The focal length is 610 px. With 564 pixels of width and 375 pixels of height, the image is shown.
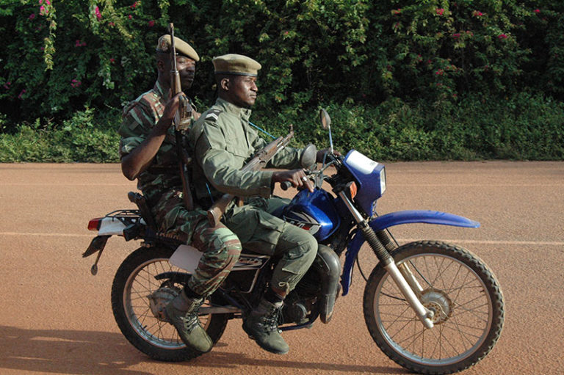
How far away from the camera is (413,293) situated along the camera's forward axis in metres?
3.62

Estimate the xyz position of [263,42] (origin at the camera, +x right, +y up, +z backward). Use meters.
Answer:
(-0.48, 3.76, -15.85)

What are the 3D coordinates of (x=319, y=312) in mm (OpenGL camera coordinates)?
(219, -724, -3559)

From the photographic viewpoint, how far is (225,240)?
11.1ft

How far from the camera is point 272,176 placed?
3182 millimetres

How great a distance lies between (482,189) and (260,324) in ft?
20.8

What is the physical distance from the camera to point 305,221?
3.52 meters

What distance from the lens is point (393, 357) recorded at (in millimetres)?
3674

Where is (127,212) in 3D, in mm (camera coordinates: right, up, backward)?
(-1017, -164, -4039)

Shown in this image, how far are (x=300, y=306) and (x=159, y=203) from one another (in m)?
1.03

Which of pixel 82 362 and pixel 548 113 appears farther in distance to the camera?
pixel 548 113

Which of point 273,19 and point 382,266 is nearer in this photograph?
point 382,266

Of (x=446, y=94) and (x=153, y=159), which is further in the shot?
(x=446, y=94)

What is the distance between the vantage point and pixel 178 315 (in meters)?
3.66

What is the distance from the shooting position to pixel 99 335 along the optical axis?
14.3 ft

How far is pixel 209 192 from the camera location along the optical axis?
3.57 meters

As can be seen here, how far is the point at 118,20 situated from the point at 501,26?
9718 mm

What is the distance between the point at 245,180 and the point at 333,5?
12501mm

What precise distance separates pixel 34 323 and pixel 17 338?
259 mm

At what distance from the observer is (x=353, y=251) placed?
364 cm

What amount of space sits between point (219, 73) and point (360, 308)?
2.20 metres
